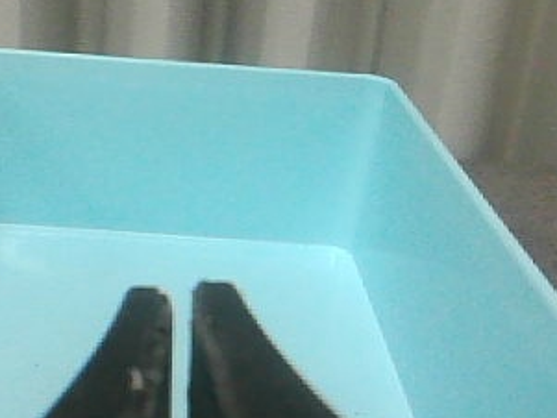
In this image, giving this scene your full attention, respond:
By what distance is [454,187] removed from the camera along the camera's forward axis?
368mm

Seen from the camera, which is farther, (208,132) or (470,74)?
(470,74)

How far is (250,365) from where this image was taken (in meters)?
0.090

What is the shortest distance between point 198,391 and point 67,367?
1.000 feet

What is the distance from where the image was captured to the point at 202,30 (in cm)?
64.4

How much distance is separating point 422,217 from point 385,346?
70 mm

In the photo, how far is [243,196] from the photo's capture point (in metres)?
0.502

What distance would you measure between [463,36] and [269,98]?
0.231 meters

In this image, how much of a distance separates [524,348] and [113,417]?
235 mm

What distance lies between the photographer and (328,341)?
433 millimetres

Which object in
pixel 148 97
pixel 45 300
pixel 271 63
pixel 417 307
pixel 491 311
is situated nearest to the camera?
pixel 491 311

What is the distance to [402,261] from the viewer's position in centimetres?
42.2

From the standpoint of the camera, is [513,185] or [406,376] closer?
[406,376]

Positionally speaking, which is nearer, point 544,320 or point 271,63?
point 544,320

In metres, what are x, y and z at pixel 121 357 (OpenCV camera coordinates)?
(-0.015, 0.015, 0.090)

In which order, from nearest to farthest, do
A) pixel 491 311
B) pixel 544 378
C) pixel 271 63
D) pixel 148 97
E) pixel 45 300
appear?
pixel 544 378 < pixel 491 311 < pixel 45 300 < pixel 148 97 < pixel 271 63

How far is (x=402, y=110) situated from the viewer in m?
0.450

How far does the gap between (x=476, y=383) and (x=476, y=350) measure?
0.011 meters

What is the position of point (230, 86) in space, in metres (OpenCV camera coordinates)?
(-0.025, -0.065, 0.477)

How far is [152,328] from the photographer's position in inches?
3.81

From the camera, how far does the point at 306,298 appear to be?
46.5 cm

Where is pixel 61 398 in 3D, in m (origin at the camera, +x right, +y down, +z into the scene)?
(-0.020, 0.017, 0.083)

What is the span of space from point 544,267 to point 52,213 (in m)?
0.283
